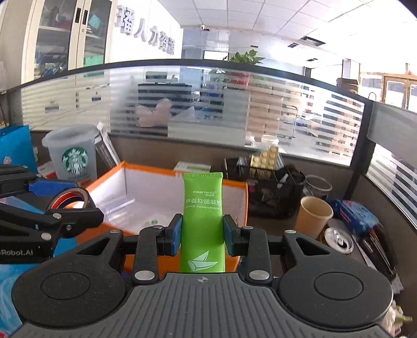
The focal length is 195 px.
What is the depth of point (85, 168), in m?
0.427
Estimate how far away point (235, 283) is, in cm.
5.3
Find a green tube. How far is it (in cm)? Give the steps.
Position in the image: (202, 221)
Opposite edges: (182, 222), (222, 222)
Size in pixels = 222 - 182 = 40 px
Actual size: about 2.6 cm
Distance = focal length * actual size / size in pixels = 195 * 2.6 / 40 = 12.7 cm
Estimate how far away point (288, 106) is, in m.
0.445
